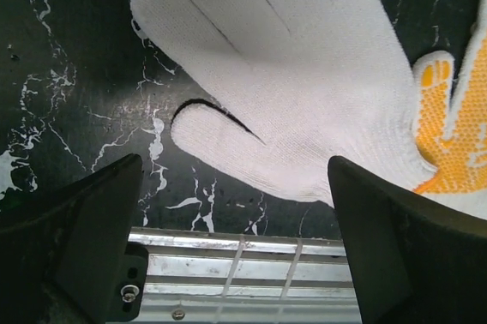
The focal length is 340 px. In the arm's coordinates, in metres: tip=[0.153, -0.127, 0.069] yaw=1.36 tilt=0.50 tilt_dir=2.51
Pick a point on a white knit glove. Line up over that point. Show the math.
White knit glove: at (281, 32)
Where the gripper would land: (215, 114)
Error right in the picture ≈ 0.038 m
Error up in the picture ≈ 0.047 m
Picture right, in the arm's axes = (cos(yaw), sin(yaw)) = (cos(1.36), sin(1.36)) = (0.209, 0.978)
Picture up, in the arm's axes = (-sin(yaw), cos(yaw)) = (-0.978, 0.209)
Move = error right × picture right + error up × picture up = 0.038 × (0.209, 0.978) + 0.047 × (-0.978, 0.209) = (-0.038, 0.047) m
New position = tip + move = (0.153, -0.127) + (-0.038, 0.047) = (0.115, -0.080) m
Distance to move = √((-0.038)² + 0.047²) = 0.060 m
Already lined up (within 0.02 m)? 0.060 ≥ 0.02, so no
